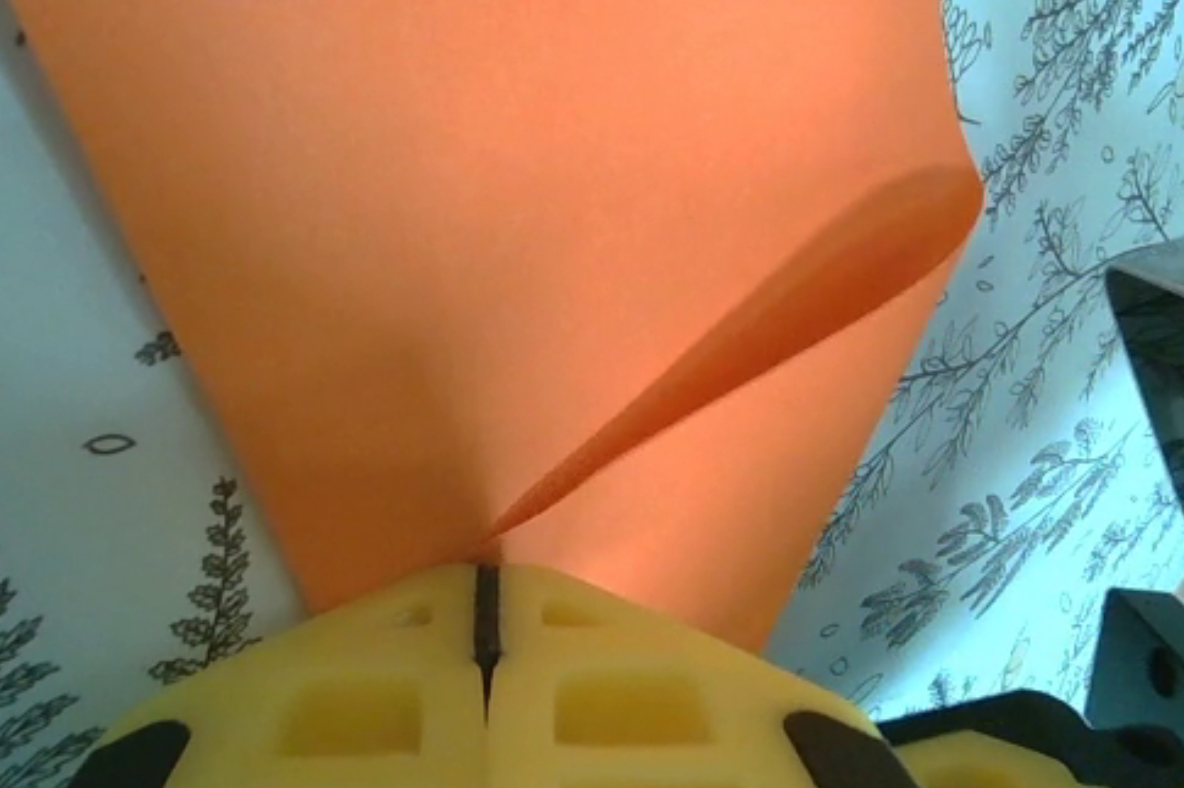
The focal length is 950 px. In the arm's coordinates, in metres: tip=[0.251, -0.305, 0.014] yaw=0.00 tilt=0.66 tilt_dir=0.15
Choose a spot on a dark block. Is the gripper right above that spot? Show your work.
Dark block: at (1173, 411)
Spot straight below the gripper: (475, 601)
Offset right in the image ~ 0.083 m
Offset up in the image ~ 0.006 m
Image right, in the arm's axes = (cos(yaw), sin(yaw)) = (cos(0.00), sin(0.00)) = (1.000, 0.000)
Image up, in the arm's axes = (-sin(yaw), cos(yaw)) = (0.000, 1.000)
Move = offset right * image right + offset up * image up = 0.083 * (1.000, 0.000) + 0.006 * (0.000, 1.000) = (0.083, 0.006) m
Goal = tip + move = (0.251, -0.305) + (0.083, 0.006) = (0.334, -0.299) m
Distance to move = sqrt(0.083**2 + 0.006**2) = 0.083 m
Lined up (within 0.02 m)? 0.083 >= 0.02, so no
